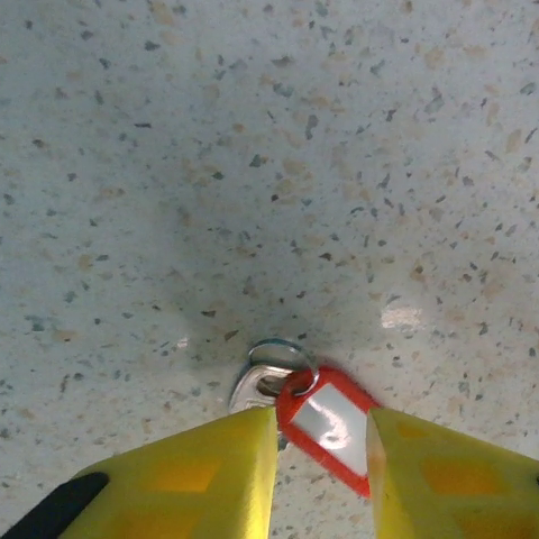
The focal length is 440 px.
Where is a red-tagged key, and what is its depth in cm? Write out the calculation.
Pixel: (321, 407)
Opposite edges: (312, 456), (363, 391)
Apparent span = sqrt((363 - 312)^2 + (456 - 391)^2) = 83 px
Real span ≈ 2.3 cm
Depth = focal length * real span / apparent span = 440 * 2.3 / 83 = 12.2 cm
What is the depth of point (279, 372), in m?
0.111
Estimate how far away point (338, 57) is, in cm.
8.9
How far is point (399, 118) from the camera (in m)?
0.094
